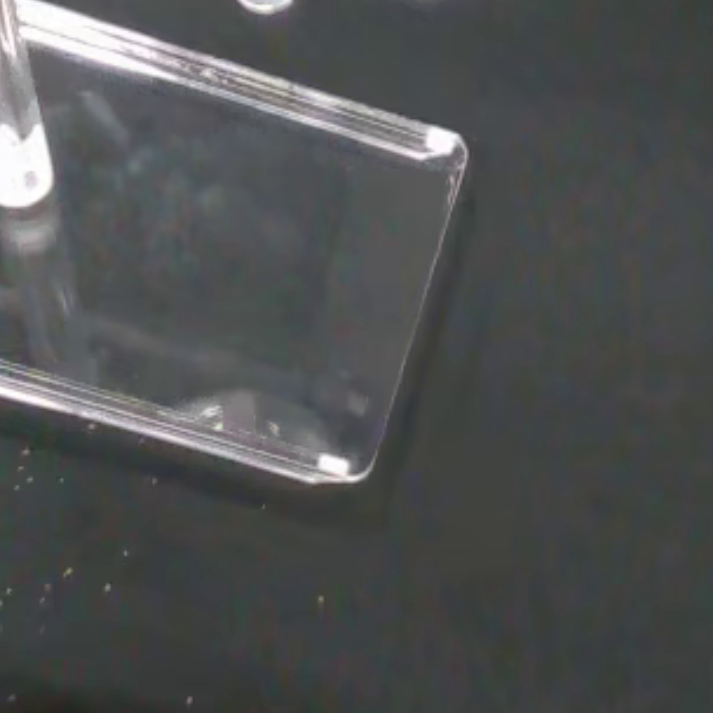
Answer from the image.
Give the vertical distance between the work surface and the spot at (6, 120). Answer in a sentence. It's 0.040 m up.
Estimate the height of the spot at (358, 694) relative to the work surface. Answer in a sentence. It's 0.000 m up.
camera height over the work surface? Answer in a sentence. The camera is at 0.322 m.
